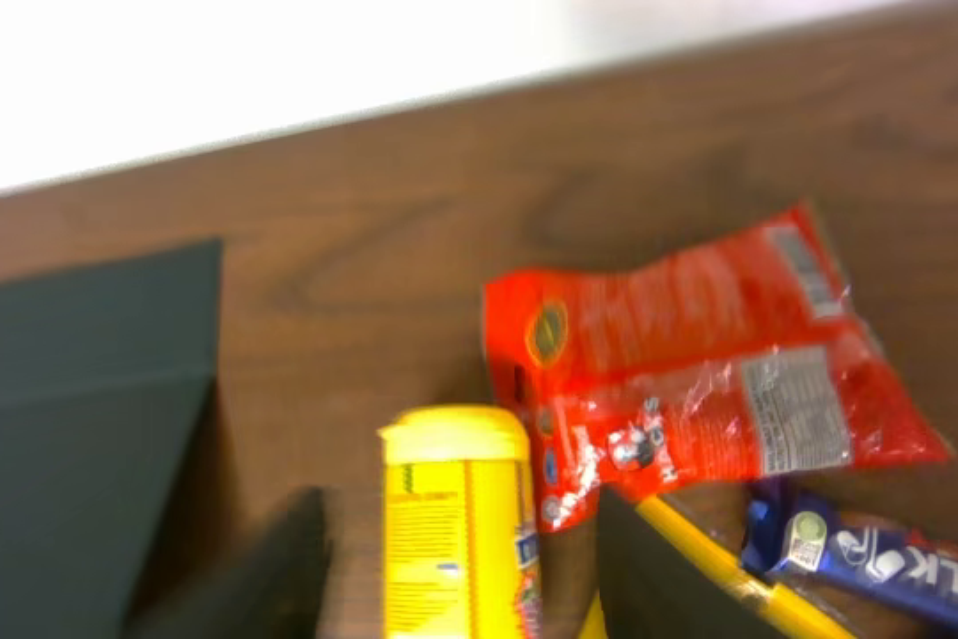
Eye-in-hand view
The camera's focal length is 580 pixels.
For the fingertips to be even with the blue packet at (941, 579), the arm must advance 2.7 in.
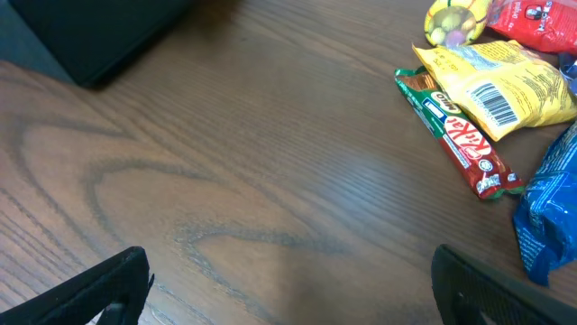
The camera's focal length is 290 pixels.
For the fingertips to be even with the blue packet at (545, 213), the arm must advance 2.8 in.
